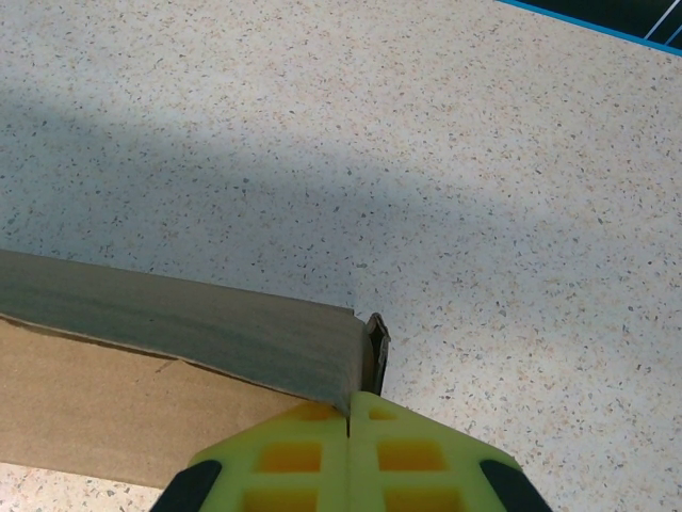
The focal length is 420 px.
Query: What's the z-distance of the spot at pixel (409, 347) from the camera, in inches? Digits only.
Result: 10.9
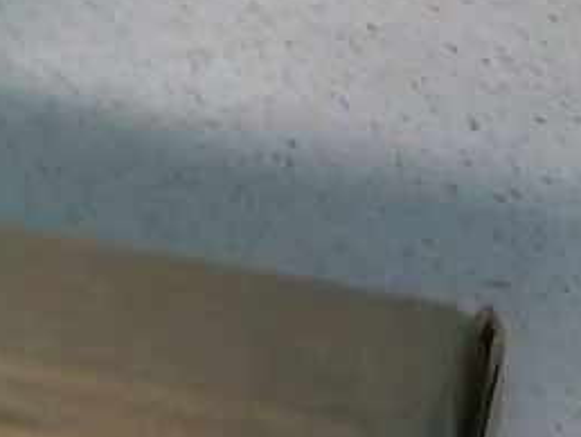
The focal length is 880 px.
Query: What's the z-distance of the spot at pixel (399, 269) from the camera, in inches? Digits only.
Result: 13.7
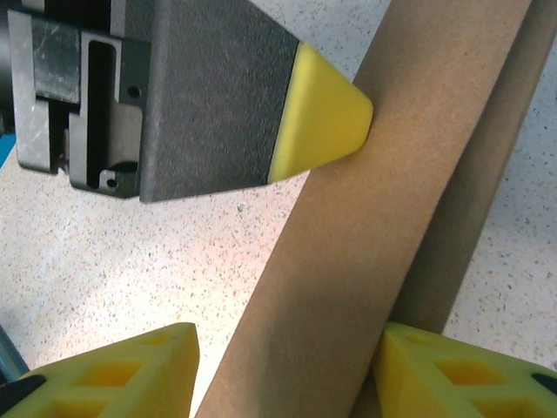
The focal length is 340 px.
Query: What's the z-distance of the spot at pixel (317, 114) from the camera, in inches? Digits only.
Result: 3.4
